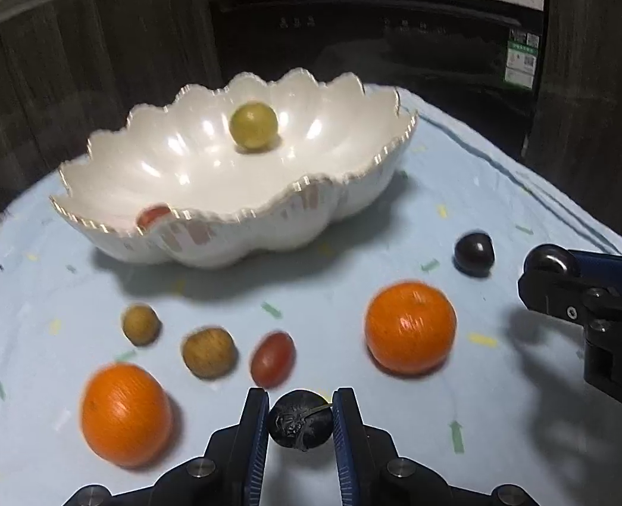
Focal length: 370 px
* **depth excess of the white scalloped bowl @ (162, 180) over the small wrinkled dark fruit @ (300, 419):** 22.5 centimetres
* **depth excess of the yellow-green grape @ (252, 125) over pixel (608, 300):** 23.7 centimetres
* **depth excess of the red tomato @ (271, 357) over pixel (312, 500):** 4.3 centimetres
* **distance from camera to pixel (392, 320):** 15.6 centimetres
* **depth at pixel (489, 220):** 25.4 centimetres
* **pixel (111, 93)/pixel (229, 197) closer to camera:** pixel (229, 197)
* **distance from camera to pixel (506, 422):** 13.9 centimetres
